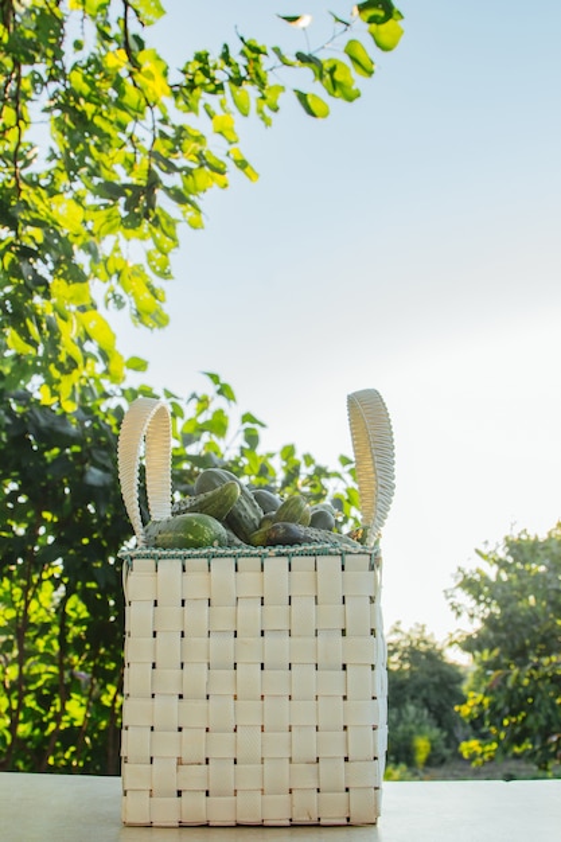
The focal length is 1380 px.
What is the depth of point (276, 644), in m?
1.428
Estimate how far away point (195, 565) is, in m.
1.445
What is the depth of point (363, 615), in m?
1.432
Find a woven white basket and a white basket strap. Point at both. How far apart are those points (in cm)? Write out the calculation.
Woven white basket: pixel (248, 671), depth ≈ 142.4 cm
White basket strap: pixel (371, 457), depth ≈ 151.5 cm
Gap in the image plane ≈ 25.6 cm
Depth gap = 151.5 − 142.4 = 9.1 cm
Total distance = √(gap in the image plane² + depth gap²) = √(25.6² + 9.1²) = 27.2 cm
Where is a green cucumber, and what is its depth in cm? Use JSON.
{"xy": [299, 536], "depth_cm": 148.1}
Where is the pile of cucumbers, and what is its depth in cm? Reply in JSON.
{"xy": [244, 517], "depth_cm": 161.1}
